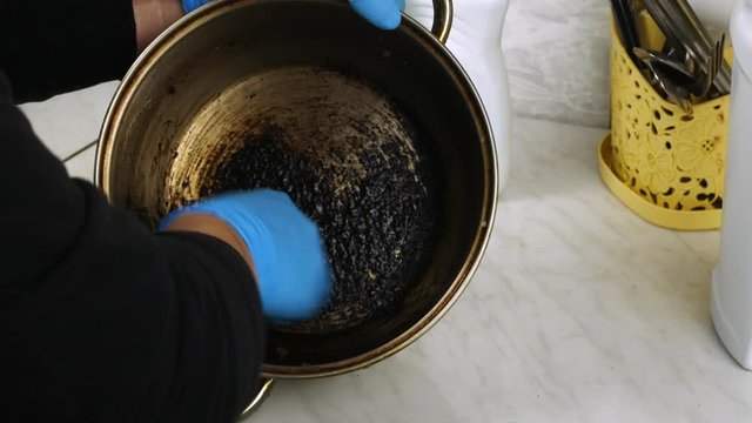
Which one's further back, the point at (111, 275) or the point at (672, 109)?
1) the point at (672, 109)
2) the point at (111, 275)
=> 1)
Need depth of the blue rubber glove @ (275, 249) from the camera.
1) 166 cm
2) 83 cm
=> 2)
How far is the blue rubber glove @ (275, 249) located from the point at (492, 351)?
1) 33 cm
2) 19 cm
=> 2)
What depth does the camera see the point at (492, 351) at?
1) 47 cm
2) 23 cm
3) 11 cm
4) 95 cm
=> 4)
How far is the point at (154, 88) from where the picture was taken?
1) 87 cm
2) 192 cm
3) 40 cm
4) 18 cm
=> 1)
